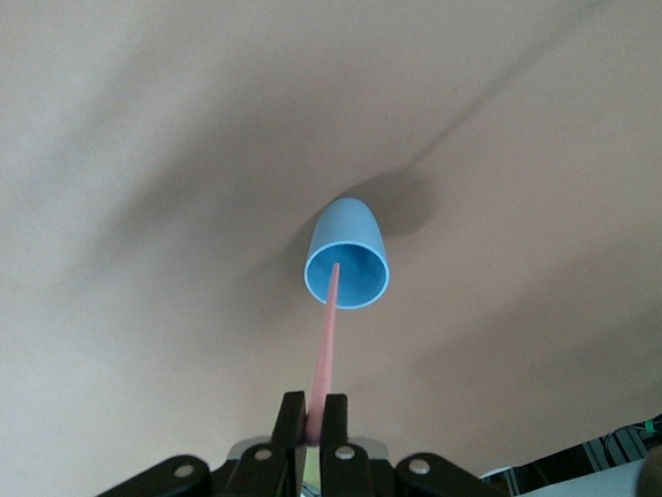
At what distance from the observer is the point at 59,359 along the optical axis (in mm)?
627

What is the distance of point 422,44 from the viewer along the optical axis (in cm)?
38.6

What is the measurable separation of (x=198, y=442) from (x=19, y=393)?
0.911 feet

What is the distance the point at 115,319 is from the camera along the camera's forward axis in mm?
581

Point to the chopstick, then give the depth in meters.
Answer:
(326, 340), 0.221 meters

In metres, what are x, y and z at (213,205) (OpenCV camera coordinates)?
(-0.125, -0.046, 0.483)

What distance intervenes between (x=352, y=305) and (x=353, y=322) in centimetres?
16.0

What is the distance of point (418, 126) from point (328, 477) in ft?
1.23

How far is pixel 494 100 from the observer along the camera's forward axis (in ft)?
1.35

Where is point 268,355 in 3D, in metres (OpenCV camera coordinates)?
(-0.086, 0.148, 0.618)

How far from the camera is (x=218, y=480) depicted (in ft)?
0.38

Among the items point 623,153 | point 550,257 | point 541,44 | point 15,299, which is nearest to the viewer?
point 541,44

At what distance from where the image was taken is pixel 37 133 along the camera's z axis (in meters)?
0.44

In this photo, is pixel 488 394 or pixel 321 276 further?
pixel 488 394

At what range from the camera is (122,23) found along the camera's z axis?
0.38 meters

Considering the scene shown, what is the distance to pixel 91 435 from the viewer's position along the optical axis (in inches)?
29.21

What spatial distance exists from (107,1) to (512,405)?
716 mm

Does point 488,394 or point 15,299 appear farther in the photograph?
point 488,394
